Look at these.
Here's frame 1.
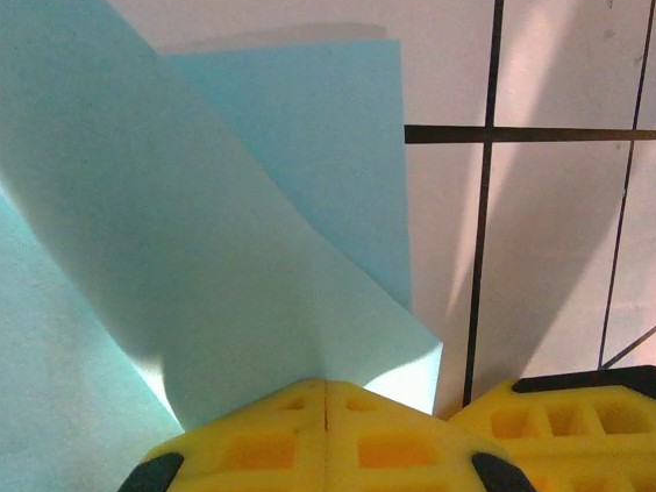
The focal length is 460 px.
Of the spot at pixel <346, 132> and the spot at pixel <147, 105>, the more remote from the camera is the spot at pixel <346, 132>.
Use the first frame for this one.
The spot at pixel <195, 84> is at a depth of 2.6 in.
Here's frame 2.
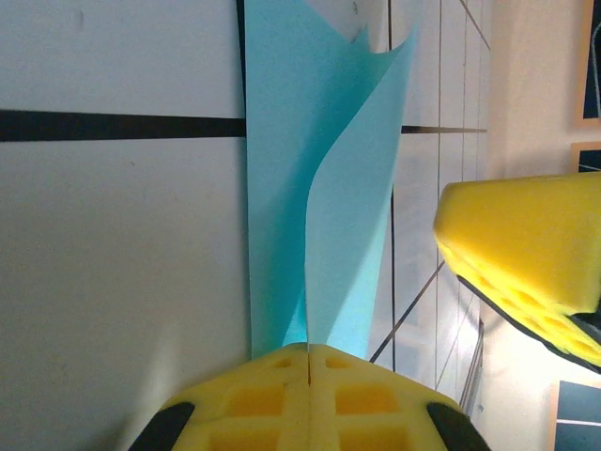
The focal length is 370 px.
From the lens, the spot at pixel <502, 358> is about 24.0 in away.
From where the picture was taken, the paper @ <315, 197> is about 4.2 in away.
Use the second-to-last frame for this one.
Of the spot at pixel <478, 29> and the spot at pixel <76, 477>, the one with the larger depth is the spot at pixel <478, 29>.
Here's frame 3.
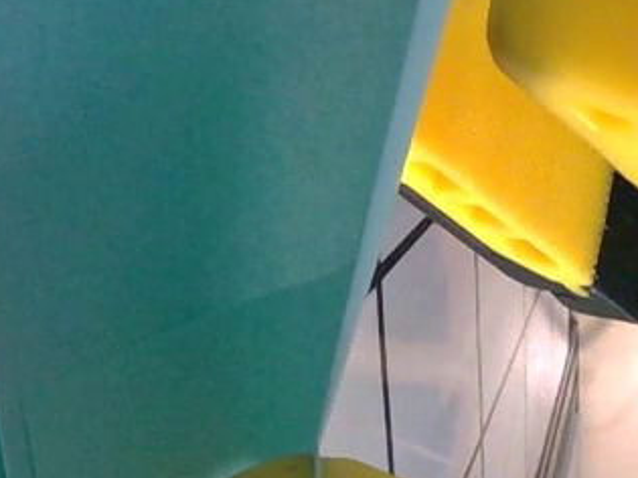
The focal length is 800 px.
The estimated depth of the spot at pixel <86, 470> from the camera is 3.5 in.
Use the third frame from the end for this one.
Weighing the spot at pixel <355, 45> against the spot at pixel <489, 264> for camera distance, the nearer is the spot at pixel <355, 45>.
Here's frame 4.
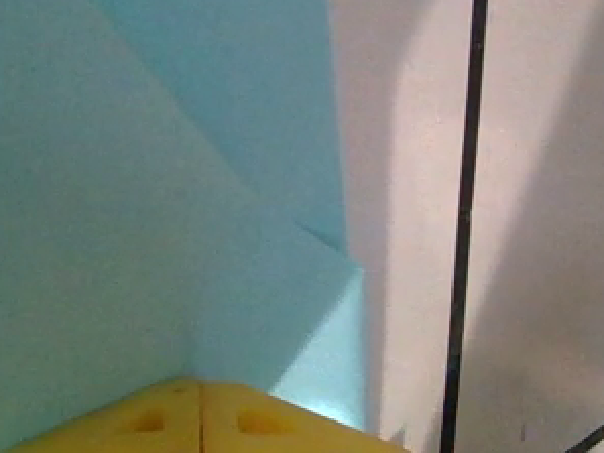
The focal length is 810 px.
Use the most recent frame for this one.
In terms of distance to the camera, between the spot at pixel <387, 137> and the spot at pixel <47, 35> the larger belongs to the spot at pixel <387, 137>.
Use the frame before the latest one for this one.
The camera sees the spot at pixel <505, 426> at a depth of 13.9 in.
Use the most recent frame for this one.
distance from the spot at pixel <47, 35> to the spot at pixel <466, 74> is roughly 2.8 in
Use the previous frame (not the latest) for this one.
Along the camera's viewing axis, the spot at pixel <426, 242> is 8.7 in out.
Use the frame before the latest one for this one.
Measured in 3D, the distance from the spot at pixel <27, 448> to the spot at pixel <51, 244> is 0.8 in.
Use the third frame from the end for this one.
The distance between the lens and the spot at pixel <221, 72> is 3.1 in.
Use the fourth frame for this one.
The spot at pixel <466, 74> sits 4.8 in from the camera.
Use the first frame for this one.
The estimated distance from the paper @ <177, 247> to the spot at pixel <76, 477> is 1.5 in.
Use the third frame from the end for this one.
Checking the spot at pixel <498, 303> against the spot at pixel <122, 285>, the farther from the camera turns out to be the spot at pixel <498, 303>.
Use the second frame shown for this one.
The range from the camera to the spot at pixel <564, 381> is 22.4 in.
